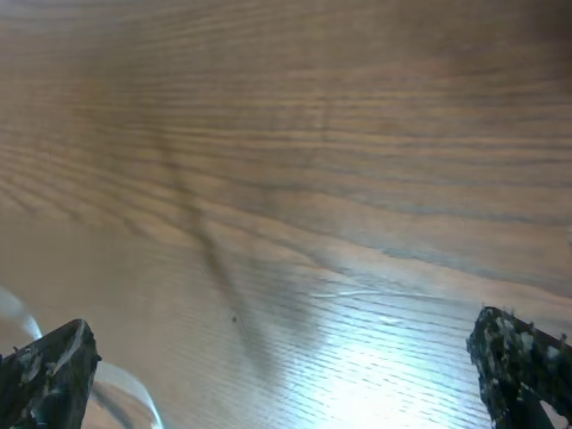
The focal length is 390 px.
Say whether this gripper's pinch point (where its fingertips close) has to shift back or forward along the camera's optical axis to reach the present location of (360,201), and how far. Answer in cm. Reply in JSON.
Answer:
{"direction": "forward", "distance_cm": 13.6}

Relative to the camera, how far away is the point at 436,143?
0.689ft

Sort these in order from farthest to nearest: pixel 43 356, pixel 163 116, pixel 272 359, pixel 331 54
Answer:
pixel 163 116, pixel 272 359, pixel 331 54, pixel 43 356

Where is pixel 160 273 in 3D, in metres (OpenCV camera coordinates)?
(-0.104, 0.049, 0.315)

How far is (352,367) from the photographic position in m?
0.239

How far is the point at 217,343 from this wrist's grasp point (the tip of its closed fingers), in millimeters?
210

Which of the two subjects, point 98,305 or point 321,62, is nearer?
point 321,62

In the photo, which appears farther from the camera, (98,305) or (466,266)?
(98,305)

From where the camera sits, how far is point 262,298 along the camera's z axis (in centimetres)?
26.8

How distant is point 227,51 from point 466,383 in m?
0.256

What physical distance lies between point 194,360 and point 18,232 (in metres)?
0.274

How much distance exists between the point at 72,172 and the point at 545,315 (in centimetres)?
38.7

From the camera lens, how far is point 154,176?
31.2 centimetres

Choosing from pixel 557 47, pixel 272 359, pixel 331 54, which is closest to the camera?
pixel 557 47

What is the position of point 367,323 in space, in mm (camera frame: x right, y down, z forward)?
(49, 65, 233)

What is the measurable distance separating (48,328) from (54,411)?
1.267 feet

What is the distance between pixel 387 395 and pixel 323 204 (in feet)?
0.391

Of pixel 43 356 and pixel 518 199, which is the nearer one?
pixel 43 356

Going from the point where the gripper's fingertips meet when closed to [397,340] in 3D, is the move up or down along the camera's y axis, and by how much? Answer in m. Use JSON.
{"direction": "down", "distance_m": 0.038}

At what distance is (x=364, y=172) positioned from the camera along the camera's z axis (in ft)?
0.754

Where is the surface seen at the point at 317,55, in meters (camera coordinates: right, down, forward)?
(0.019, -0.099, 0.240)

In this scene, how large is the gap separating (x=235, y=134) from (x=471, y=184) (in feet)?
0.506

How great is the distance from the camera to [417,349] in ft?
0.721

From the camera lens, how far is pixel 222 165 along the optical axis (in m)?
0.279

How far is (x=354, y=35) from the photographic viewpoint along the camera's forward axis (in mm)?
228

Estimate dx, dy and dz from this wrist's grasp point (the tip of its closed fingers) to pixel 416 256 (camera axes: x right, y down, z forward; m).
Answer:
(0.076, -0.011, 0.123)

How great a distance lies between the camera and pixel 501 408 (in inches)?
3.38
